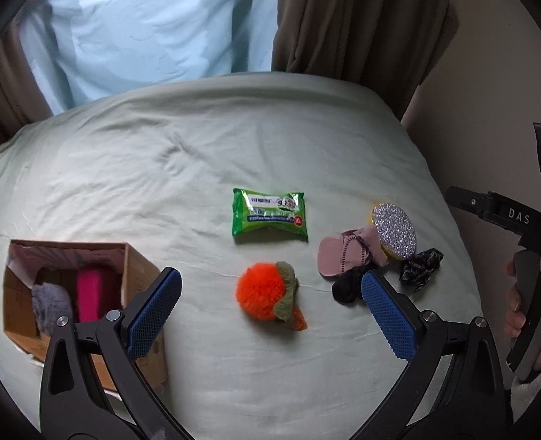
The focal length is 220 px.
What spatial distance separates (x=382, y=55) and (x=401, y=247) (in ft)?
2.23

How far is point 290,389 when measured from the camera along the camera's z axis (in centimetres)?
21.5

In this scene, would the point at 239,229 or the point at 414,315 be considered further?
the point at 239,229

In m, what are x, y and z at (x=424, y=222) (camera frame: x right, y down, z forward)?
(0.303, 0.008, 0.347)

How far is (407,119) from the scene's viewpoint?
25.64 inches

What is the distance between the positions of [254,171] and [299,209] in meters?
0.11

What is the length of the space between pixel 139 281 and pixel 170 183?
7.94 inches

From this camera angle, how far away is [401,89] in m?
0.58

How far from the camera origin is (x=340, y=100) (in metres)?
0.48

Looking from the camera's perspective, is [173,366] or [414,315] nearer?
[414,315]

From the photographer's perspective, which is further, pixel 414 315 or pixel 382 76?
pixel 382 76

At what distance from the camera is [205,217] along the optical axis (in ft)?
1.08

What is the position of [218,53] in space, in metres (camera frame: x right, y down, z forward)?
(-0.208, -0.651, 0.643)

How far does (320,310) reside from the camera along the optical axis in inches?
10.73

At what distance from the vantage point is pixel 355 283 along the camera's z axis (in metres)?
0.27

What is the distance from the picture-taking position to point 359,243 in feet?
0.98

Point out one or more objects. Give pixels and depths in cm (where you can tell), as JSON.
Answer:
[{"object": "orange fluffy toy", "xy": [265, 296], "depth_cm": 22.7}, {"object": "pale green bed sheet", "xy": [168, 170], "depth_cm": 36.7}, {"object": "pink roll", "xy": [91, 296]}, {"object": "grey fuzzy roll", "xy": [51, 304]}, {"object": "cardboard box", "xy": [140, 271], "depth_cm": 21.5}]

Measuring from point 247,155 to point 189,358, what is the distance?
353 mm
